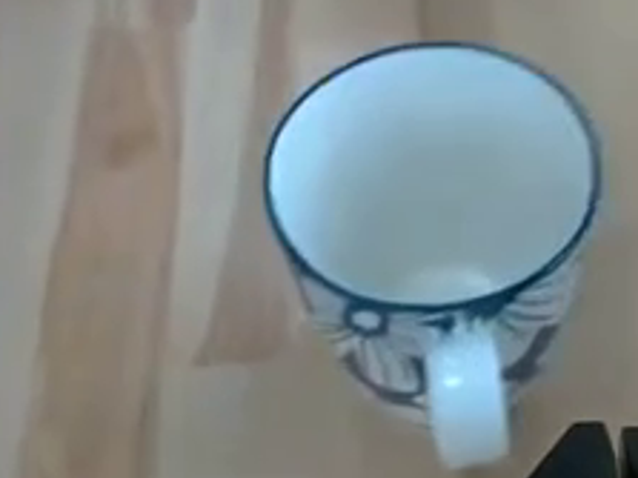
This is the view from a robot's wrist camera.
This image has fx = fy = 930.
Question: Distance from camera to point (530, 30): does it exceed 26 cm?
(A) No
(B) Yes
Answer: (B) Yes

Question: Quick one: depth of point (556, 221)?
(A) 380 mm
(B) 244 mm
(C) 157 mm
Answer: (B) 244 mm

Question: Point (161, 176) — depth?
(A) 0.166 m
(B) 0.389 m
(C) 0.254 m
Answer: (B) 0.389 m

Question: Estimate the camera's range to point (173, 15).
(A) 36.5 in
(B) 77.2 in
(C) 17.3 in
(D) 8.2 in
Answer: (C) 17.3 in

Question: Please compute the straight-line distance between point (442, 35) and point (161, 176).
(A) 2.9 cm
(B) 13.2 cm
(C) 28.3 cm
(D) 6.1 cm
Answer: (B) 13.2 cm

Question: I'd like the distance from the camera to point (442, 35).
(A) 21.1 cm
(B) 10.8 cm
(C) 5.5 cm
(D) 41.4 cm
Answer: (D) 41.4 cm

